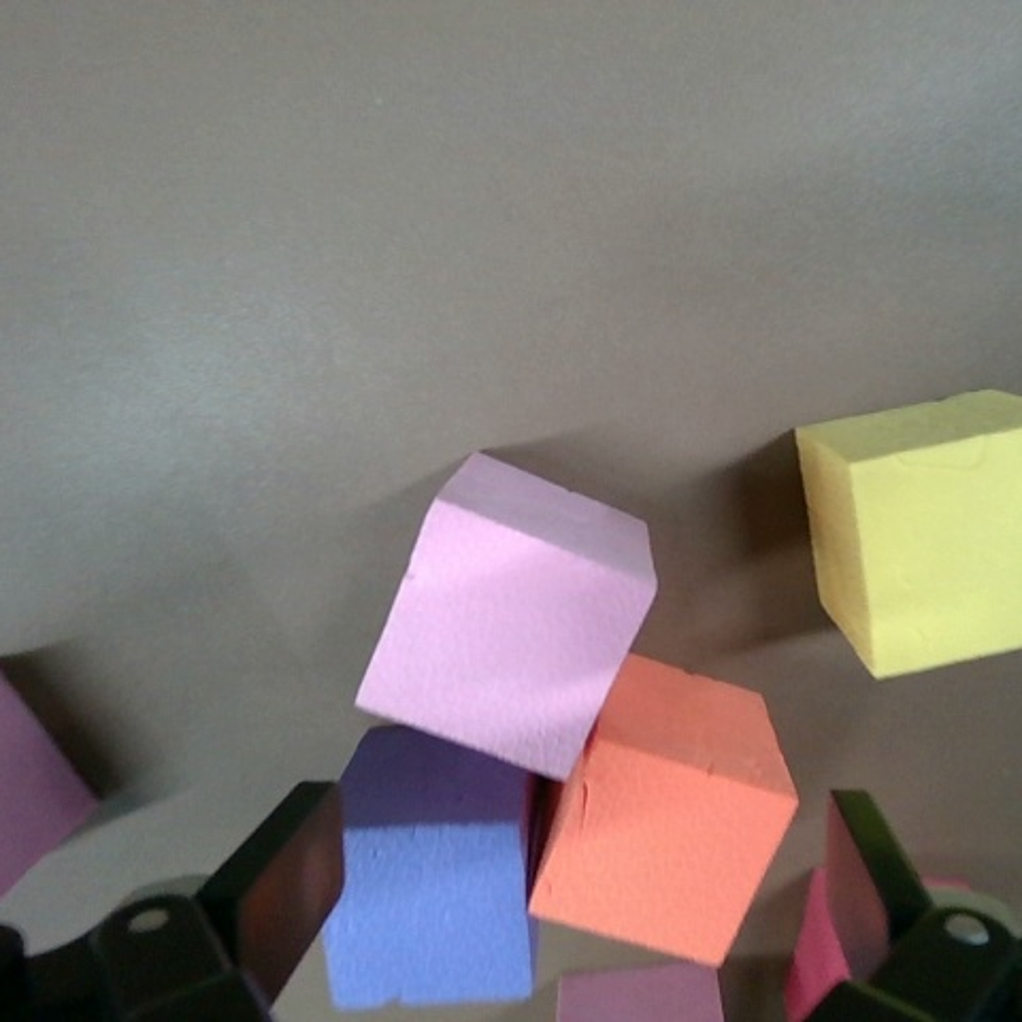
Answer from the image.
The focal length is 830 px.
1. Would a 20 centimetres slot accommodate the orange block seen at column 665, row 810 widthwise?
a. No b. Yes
b
